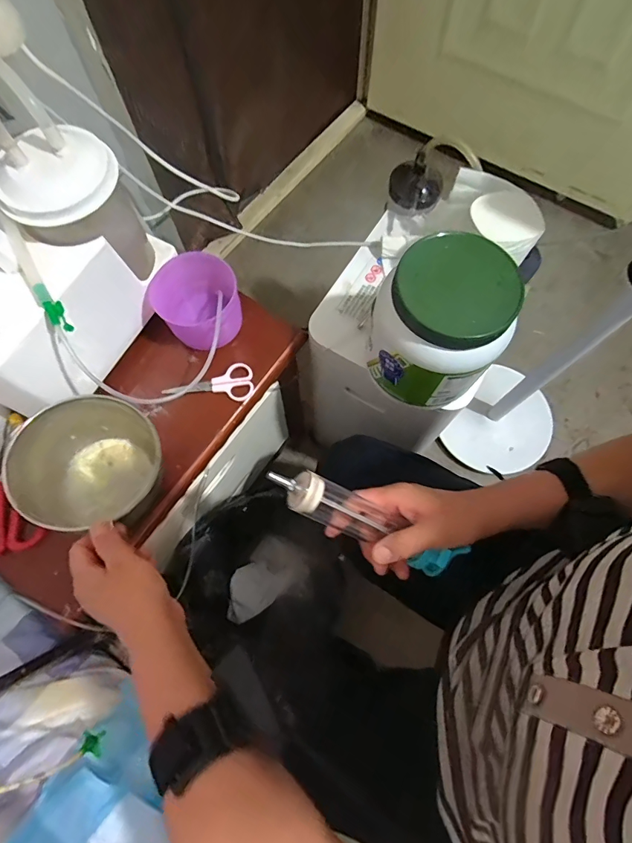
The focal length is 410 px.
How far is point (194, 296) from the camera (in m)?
0.511
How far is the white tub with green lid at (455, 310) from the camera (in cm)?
43.9
